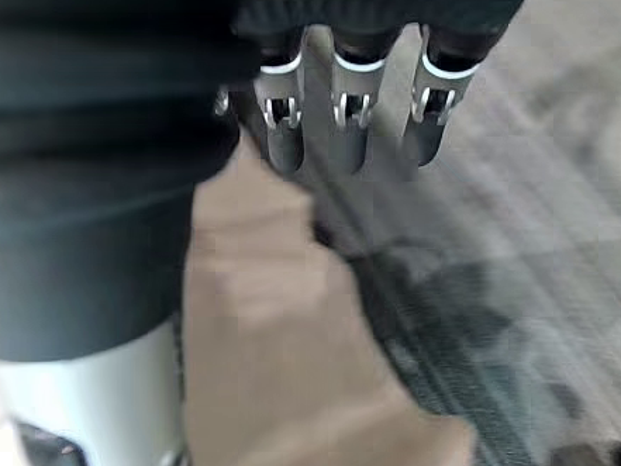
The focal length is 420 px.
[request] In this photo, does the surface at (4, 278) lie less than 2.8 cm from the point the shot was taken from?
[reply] nope
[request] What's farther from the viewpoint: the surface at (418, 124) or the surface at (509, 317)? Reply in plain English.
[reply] Out of the surface at (418, 124) and the surface at (509, 317), the one further from the camera is the surface at (509, 317).
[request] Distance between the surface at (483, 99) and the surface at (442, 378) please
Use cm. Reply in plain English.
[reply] Measured point to point, the surface at (483, 99) and the surface at (442, 378) are 43.8 cm apart.
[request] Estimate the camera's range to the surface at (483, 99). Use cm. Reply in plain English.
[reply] The surface at (483, 99) has a depth from the camera of 66.8 cm.
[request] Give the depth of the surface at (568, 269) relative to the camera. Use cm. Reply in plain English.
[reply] In this image, the depth of the surface at (568, 269) is roughly 59.8 cm.
